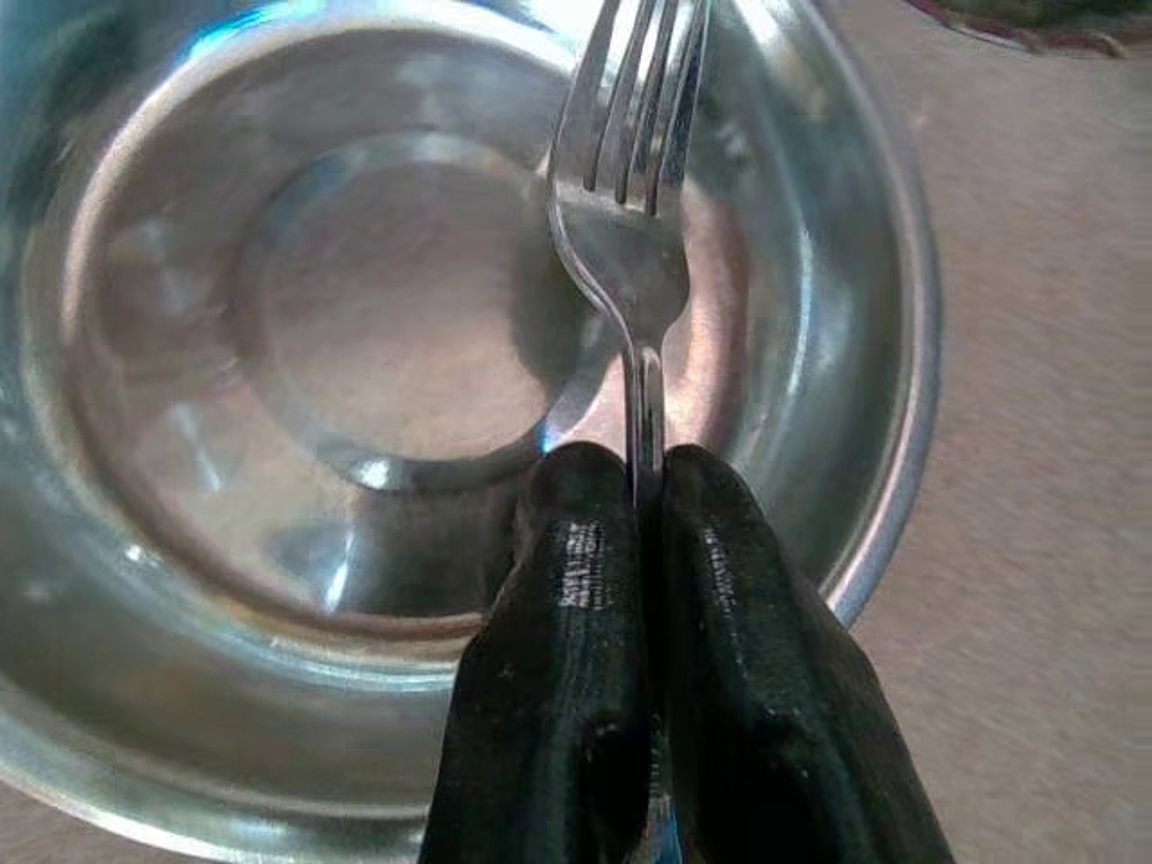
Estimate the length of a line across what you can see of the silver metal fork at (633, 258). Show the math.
Actual size ≈ 2.3 cm
Edges: (558, 253), (687, 262)
Apparent size = √((687 − 558)² + (262 − 253)²) = 129 px
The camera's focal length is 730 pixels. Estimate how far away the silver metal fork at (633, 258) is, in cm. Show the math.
Depth = focal length × actual size / apparent size = 730 × 2.3 / 129 = 13.0 cm
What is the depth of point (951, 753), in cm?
12.6
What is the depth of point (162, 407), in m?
0.126
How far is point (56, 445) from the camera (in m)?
0.119
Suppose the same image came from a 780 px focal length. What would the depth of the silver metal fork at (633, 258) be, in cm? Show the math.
Depth = focal length × actual size / apparent size = 780 × 2.3 / 129 = 13.9 cm
